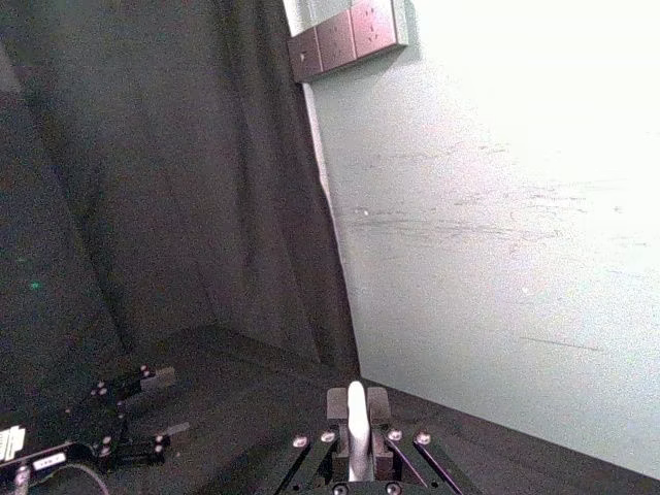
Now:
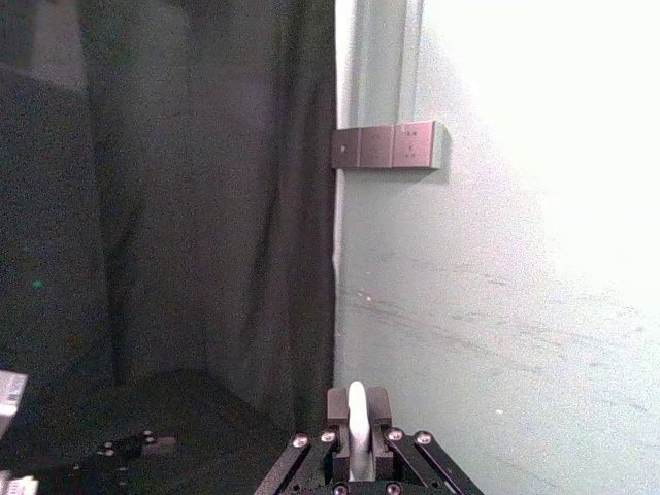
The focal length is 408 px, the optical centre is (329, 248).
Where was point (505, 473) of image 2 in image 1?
[543, 352]
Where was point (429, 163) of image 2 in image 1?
[395, 40]
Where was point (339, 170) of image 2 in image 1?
[305, 84]
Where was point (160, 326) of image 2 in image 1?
[156, 287]
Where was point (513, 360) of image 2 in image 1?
[528, 230]
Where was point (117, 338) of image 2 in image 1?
[113, 308]
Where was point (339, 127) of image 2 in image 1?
[293, 33]
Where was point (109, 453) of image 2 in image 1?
[102, 392]
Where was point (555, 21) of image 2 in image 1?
out of view
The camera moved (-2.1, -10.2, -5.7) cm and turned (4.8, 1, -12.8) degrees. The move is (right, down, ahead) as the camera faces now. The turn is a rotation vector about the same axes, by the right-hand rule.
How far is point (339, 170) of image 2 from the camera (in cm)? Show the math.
Same point in image 1: (305, 84)
Lens distortion: small
With the camera's turn undone = (305, 84) rotated by (-4.8, -1, 12.8) degrees = (331, 120)
Parallax in y = 120 − 170 = -50 px
Pixels from centre = 120 − 248 = -128 px
Depth = (focal length × move down − pixels from centre × move ahead) / parallax = (408 × (-10.2) − (-128) × (-5.7)) / (-50) = (-4161.6 − 729.6) / (-50) = -4891.2 / (-50) = 97.8 cm
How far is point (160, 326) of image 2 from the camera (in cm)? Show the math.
Same point in image 1: (156, 287)
Lens distortion: small
With the camera's turn undone = (156, 287) rotated by (-4.8, -1, 12.8) degrees = (138, 281)
Parallax in y = 281 − 326 = -45 px
Pixels from centre = 281 − 248 = 33 px
Depth = (focal length × move down − pixels from centre × move ahead) / parallax = (408 × (-10.2) − 33 × (-5.7)) / (-45) = (-4161.6 − (-188.1)) / (-45) = -3973.5 / (-45) = 88.3 cm
